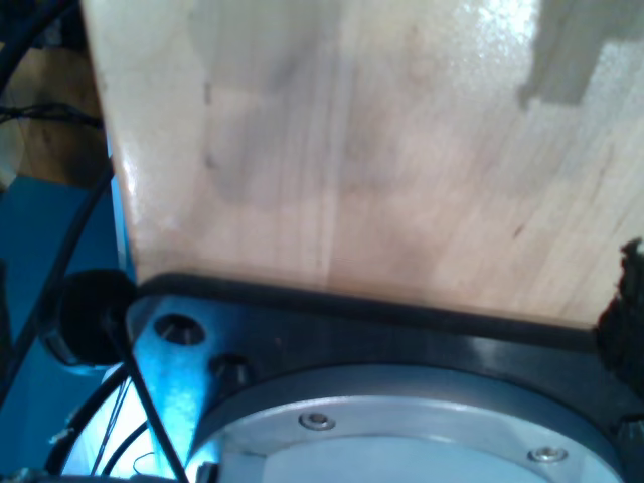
(1) Ranking the point at (39, 259) and the point at (592, 388) by distance from the camera, which comes out farther?
Solution: The point at (39, 259) is the farther one.
(2) Say the depth of the point at (465, 430). Answer in centimeters.
Solution: The camera is 13.8 cm from the point at (465, 430).
(3) dist the point at (361, 215) to the point at (528, 286) (centimeters)?
Solution: 3.9 cm
(4) Can you tell if the point at (45, 330) is more than 6 cm away from the camera?
Solution: Yes.
(5) Tell me which of the point at (528, 286) and the point at (291, 28) sits nearer to the lens.
Solution: It looks like the point at (291, 28) is nearer.
(6) Estimate how far from the lens the point at (361, 215) is. Answer in centimeters.
Solution: I'd say 12.0 cm.
